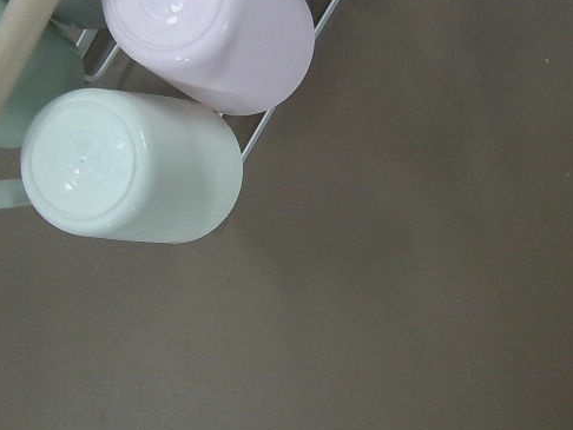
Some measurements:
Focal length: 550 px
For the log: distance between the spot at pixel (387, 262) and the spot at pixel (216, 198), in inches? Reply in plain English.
The segment joining the spot at pixel (387, 262) and the spot at pixel (216, 198) has a length of 5.9 inches.
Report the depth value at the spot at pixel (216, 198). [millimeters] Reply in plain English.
Seen from the camera, the spot at pixel (216, 198) lies at a depth of 261 millimeters.
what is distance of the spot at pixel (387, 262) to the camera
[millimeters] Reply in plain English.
The z-distance from the camera to the spot at pixel (387, 262) is 364 millimeters.
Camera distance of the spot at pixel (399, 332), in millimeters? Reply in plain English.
From the viewpoint of this photo, the spot at pixel (399, 332) is 369 millimeters away.
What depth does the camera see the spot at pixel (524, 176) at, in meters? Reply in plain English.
Looking through the camera, the spot at pixel (524, 176) is about 0.345 meters away.
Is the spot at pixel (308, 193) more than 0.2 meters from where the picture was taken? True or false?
True.
